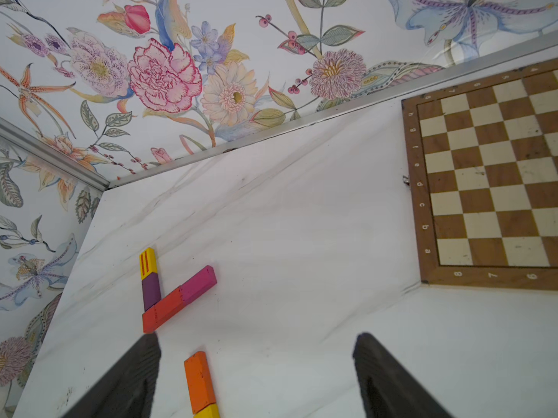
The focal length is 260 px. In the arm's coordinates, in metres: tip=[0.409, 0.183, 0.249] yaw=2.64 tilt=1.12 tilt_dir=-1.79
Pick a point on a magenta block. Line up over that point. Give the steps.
Magenta block: pixel (203, 281)
Spot straight below the gripper: (369, 374)
Error right in the image ~ -0.219 m
Error up in the image ~ 0.117 m
Image right, in the arm's axes = (cos(yaw), sin(yaw)) = (cos(2.64), sin(2.64)) = (-0.877, 0.481)
Image up, in the arm's axes = (-sin(yaw), cos(yaw)) = (-0.481, -0.877)
Move = error right * image right + error up * image up = -0.219 * (-0.877, 0.481) + 0.117 * (-0.481, -0.877) = (0.136, -0.208) m
New position = tip + move = (0.409, 0.183) + (0.136, -0.208) = (0.545, -0.025) m
Length of the move = sqrt(0.136**2 + (-0.208)**2) = 0.249 m
Lined up already (within 0.02 m)? 0.249 >= 0.02, so no
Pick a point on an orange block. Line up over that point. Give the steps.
Orange block: pixel (203, 399)
Spot straight below the gripper: (369, 374)
Error right in the image ~ -0.200 m
Error up in the image ~ -0.024 m
Image right, in the arm's axes = (cos(yaw), sin(yaw)) = (cos(2.64), sin(2.64)) = (-0.877, 0.481)
Image up, in the arm's axes = (-sin(yaw), cos(yaw)) = (-0.481, -0.877)
Move = error right * image right + error up * image up = -0.200 * (-0.877, 0.481) + (-0.024) * (-0.481, -0.877) = (0.187, -0.075) m
New position = tip + move = (0.409, 0.183) + (0.187, -0.075) = (0.596, 0.108) m
Length of the move = sqrt(0.187**2 + (-0.075)**2) = 0.201 m
Lined up already (within 0.02 m)? 0.201 >= 0.02, so no
